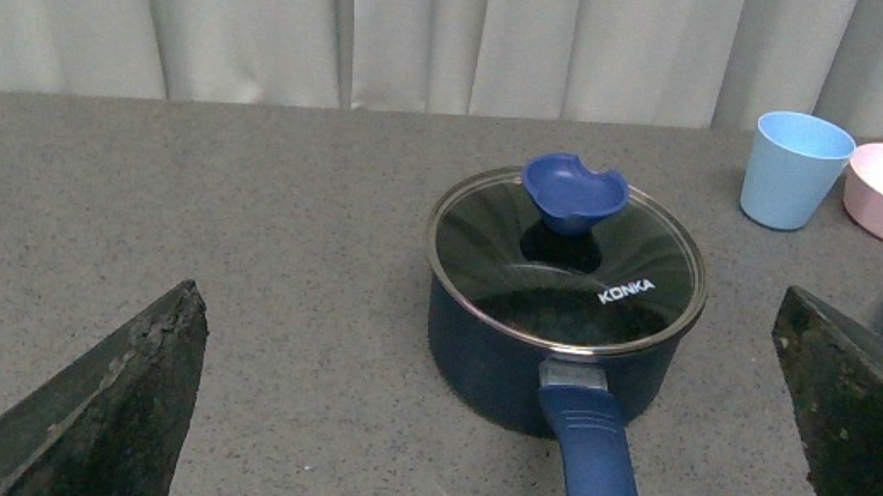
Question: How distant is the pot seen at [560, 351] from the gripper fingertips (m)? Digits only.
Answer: 0.265

